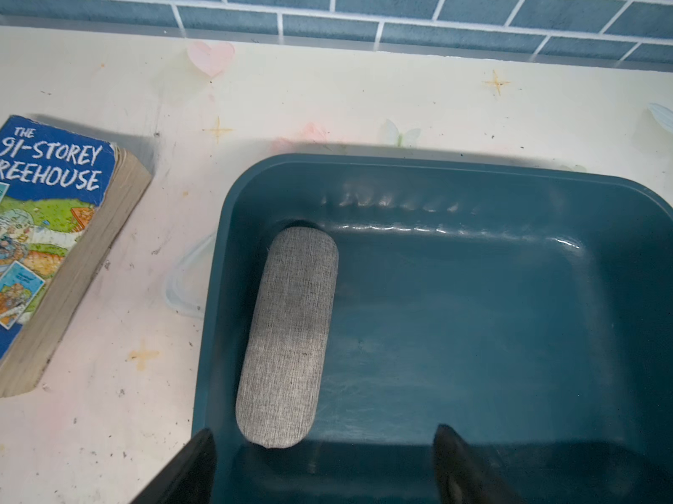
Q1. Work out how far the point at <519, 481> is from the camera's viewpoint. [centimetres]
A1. Around 22.0 centimetres

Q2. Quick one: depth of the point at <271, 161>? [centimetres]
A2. Around 20.7 centimetres

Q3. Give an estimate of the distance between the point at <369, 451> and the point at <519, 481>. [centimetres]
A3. Around 12.1 centimetres

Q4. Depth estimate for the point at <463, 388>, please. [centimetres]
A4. Around 23.6 centimetres

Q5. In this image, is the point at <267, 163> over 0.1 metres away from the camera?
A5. Yes

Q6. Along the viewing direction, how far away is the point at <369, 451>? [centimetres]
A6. Around 21.6 centimetres

